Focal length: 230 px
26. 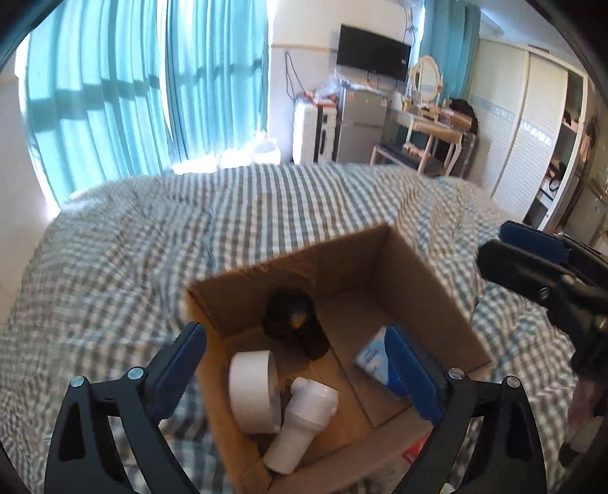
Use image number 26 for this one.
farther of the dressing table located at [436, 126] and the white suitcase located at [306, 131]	white suitcase
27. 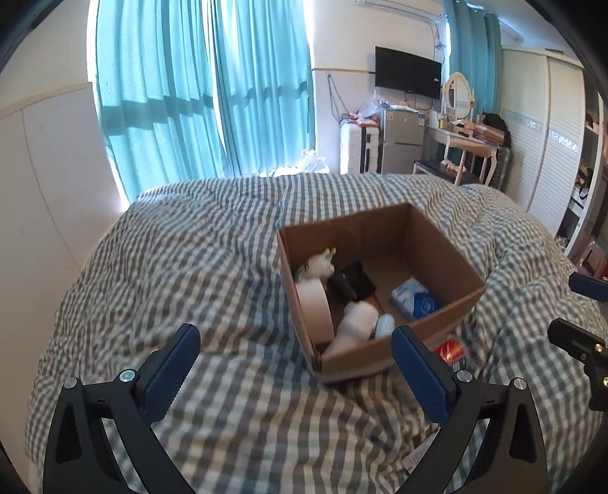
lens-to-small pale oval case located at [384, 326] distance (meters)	0.26
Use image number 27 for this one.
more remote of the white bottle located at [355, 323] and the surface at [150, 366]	white bottle located at [355, 323]
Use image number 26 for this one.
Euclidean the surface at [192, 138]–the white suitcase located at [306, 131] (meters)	1.10
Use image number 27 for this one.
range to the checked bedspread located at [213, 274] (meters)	0.31
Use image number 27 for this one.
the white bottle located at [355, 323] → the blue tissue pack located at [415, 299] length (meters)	0.10
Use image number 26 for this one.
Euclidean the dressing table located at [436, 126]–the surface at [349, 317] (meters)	1.64
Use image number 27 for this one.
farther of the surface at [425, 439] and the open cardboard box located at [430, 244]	open cardboard box located at [430, 244]
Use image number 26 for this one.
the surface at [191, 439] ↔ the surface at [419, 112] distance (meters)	2.47
